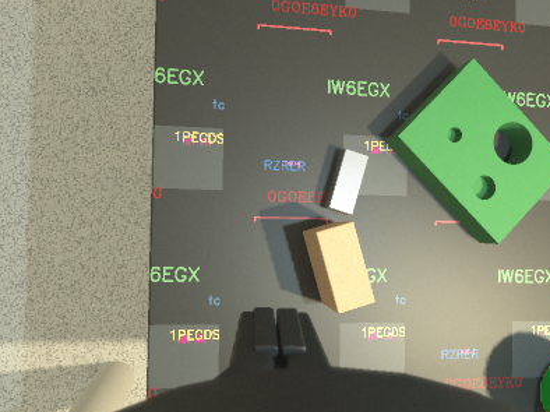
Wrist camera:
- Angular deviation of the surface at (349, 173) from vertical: 90 deg
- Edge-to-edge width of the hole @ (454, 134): 1.5 centimeters
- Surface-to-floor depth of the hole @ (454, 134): 0.9 centimeters
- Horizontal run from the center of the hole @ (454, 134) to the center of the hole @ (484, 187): 5.7 centimeters
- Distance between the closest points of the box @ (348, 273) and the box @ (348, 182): 1.0 centimeters
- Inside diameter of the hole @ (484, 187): 2.3 centimeters
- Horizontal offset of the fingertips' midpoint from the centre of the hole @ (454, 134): 24.3 centimeters
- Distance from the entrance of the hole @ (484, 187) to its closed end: 1.0 centimeters
